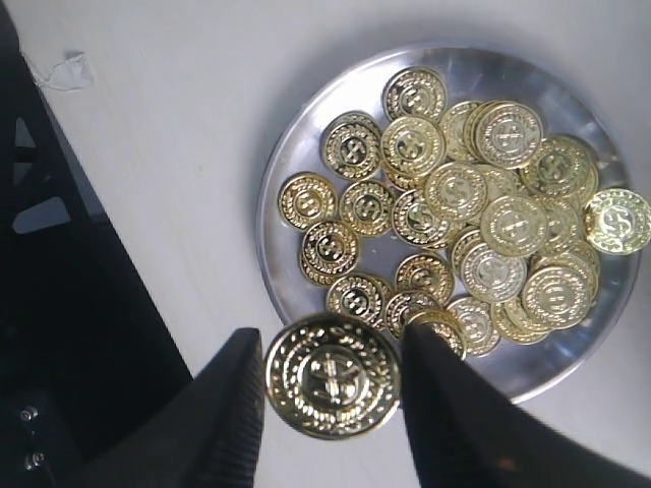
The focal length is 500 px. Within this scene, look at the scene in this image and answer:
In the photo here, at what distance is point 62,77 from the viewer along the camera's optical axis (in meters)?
0.31

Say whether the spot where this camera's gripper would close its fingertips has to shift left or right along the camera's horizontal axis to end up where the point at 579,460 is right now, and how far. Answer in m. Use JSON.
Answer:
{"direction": "right", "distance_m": 0.031}

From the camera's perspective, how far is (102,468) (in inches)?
2.62

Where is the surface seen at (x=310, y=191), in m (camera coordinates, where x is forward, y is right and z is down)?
(0.290, -0.008, -0.019)

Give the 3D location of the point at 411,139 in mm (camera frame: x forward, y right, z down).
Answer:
(277, 48, -47)

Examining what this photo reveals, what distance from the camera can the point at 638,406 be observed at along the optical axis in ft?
0.90

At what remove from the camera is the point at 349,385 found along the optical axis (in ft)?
0.38

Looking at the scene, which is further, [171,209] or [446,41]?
[171,209]

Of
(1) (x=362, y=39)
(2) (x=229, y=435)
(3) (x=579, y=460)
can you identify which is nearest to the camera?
(3) (x=579, y=460)

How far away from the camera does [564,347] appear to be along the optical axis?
0.27 metres

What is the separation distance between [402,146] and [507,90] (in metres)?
0.06

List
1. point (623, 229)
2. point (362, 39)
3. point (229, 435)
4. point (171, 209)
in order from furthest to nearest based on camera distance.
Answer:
point (171, 209) → point (362, 39) → point (623, 229) → point (229, 435)

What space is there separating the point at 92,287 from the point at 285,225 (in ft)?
0.44

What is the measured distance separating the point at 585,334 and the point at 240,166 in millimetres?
213

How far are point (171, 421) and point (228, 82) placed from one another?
0.818 ft

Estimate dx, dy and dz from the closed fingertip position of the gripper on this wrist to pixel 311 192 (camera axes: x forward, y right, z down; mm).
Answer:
(170, -9, -52)

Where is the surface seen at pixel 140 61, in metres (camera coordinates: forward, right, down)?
(0.305, -0.111, -0.099)

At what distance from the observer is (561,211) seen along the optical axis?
0.862 ft

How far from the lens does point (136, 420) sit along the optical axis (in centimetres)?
31.7

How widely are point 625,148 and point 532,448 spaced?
246 mm

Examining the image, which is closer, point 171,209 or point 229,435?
point 229,435

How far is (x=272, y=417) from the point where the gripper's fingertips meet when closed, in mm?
210

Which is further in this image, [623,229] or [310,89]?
[310,89]

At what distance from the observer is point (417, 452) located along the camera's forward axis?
0.346 ft

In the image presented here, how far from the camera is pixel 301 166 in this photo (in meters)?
0.29

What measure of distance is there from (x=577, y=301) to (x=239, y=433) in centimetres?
22.9

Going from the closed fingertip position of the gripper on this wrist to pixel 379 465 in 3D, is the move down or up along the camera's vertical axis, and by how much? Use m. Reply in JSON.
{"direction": "down", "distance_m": 0.109}
